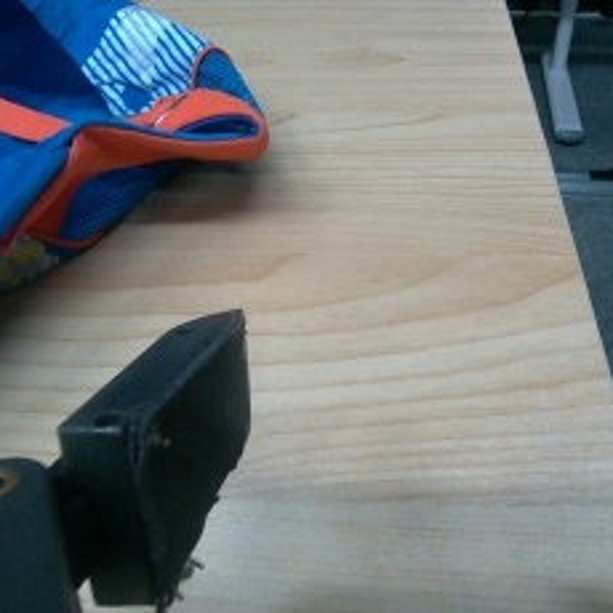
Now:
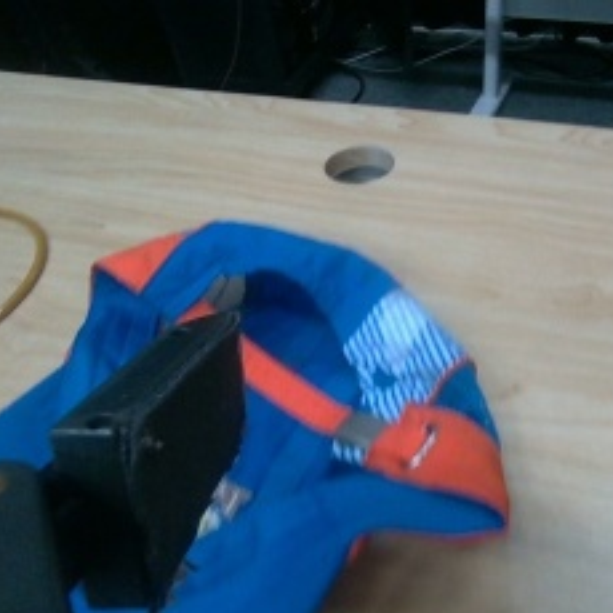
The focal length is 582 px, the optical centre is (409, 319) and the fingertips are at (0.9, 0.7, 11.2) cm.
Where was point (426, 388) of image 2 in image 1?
[182, 87]
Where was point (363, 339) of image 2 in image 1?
[104, 54]
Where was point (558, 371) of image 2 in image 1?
[335, 101]
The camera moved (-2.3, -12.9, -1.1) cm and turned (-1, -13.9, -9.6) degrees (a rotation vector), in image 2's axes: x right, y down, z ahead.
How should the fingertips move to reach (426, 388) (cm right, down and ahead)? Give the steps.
Same point in image 1: (182, 87)
Lens distortion: small
Corrected for the turn = (182, 87) rotated by (1, 13.9, 9.6) degrees = (371, 66)
Shift in y = 66 - 388 = -322 px
Pixels from centre = 66 - 319 = -253 px
Depth = (focal length * move down - pixels from centre * move ahead) / shift = (582 * (-12.9) - (-253) * (-1.1)) / (-322) = (-7507.8 - 278.3) / (-322) = -7786.1 / (-322) = 24.2 cm
Right of the camera = (x - centre x) * depth / focal length = (426 - 409) * 24.2 / 582 = 0.7 cm
Down from the camera = (y - centre y) * depth / focal length = (388 - 319) * 24.2 / 582 = 2.9 cm
Offset = (right, down, depth) - fingertips = (0.7, 2.9, 24.2) - (0.9, 0.7, 11.2) = (-0.2, 2.2, 13.0) cm
Between the fingers? no
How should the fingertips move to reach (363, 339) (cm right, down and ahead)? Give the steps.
Same point in image 1: (104, 54)
Lens distortion: small
Corrected for the turn = (104, 54) rotated by (1, 13.9, 9.6) degrees = (308, 31)
Shift in y = 31 - 339 = -308 px
Pixels from centre = 31 - 319 = -288 px
Depth = (focal length * move down - pixels from centre * move ahead) / shift = (582 * (-12.9) - (-288) * (-1.1)) / (-308) = (-7507.8 - 316.8) / (-308) = -7824.6 / (-308) = 25.4 cm
Right of the camera = (x - centre x) * depth / focal length = (363 - 409) * 25.4 / 582 = -2.0 cm
Down from the camera = (y - centre y) * depth / focal length = (339 - 319) * 25.4 / 582 = 0.9 cm
Offset = (right, down, depth) - fingertips = (-2.0, 0.9, 25.4) - (0.9, 0.7, 11.2) = (-2.9, 0.2, 14.2) cm
Between the fingers? no
